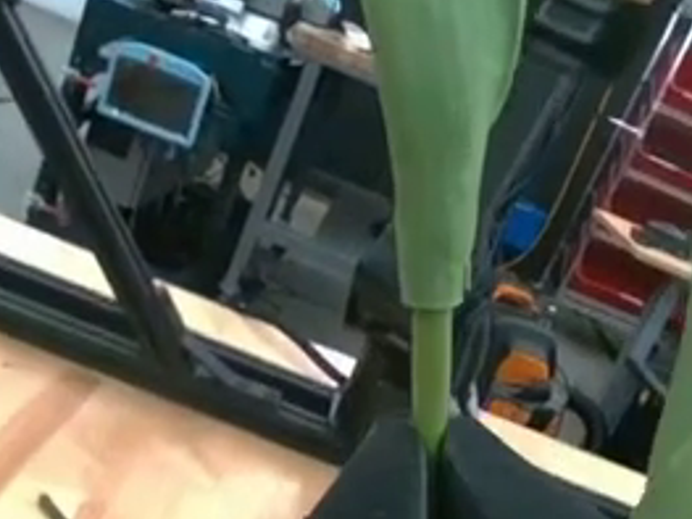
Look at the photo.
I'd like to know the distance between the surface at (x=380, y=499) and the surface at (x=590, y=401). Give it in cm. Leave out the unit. 252.5
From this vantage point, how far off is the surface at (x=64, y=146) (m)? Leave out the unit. 0.511
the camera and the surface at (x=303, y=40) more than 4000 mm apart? no
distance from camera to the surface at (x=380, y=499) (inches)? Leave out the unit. 3.1
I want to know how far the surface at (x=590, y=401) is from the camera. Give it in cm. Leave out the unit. 246.9
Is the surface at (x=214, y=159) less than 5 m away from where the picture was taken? yes
